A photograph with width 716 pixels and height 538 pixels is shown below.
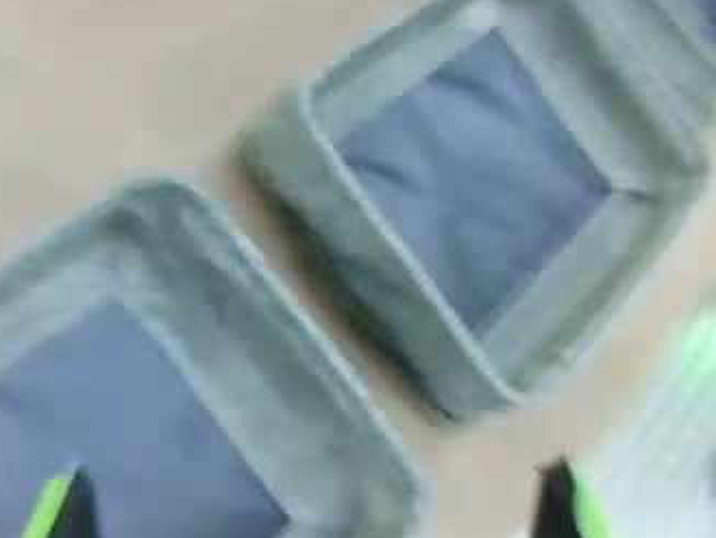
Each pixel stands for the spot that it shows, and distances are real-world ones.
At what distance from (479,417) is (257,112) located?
0.228 metres

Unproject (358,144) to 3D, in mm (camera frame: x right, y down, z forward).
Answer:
(1, -79, 497)

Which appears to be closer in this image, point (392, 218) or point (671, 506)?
point (392, 218)

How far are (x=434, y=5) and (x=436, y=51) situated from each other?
72 millimetres

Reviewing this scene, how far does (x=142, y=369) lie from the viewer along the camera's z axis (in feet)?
1.312

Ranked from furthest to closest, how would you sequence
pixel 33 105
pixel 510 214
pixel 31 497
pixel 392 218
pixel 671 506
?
pixel 671 506, pixel 510 214, pixel 392 218, pixel 33 105, pixel 31 497

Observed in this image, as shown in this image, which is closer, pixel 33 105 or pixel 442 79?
pixel 33 105

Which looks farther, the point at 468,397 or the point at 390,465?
the point at 468,397

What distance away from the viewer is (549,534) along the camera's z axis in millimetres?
129

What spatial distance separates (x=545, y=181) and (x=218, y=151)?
0.243 meters

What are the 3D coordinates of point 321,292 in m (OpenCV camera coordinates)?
(-0.022, 0.014, 0.467)

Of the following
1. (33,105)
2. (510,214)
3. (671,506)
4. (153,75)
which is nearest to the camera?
(33,105)

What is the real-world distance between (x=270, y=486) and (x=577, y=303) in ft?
0.812

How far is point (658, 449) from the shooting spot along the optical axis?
29.67 inches

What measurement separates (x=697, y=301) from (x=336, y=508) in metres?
0.369

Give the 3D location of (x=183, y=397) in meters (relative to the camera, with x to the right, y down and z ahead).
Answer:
(-0.091, 0.068, 0.407)

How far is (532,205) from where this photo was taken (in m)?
0.555

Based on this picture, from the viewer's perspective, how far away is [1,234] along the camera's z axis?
0.391m

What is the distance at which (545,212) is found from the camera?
0.559m

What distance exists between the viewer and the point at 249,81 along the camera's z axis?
1.585ft

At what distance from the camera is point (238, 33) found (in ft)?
1.607

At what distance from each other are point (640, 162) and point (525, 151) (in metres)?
0.101

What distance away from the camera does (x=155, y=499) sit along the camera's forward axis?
385 millimetres
